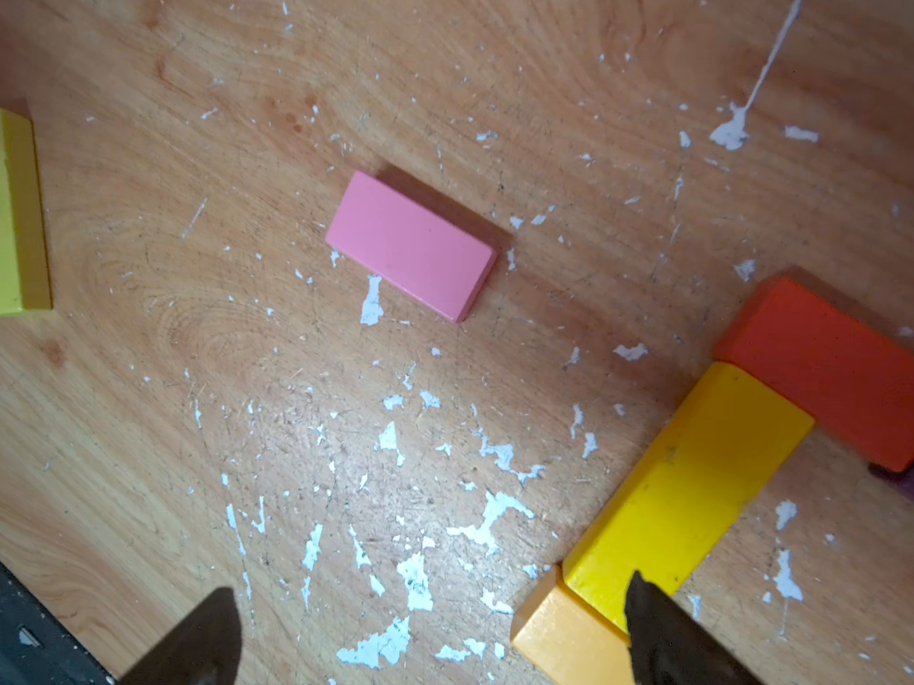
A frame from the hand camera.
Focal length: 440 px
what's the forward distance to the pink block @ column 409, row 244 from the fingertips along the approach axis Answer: About 3.9 inches
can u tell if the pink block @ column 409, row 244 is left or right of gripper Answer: Left
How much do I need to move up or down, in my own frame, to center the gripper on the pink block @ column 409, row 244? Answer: Up by 2.1 inches
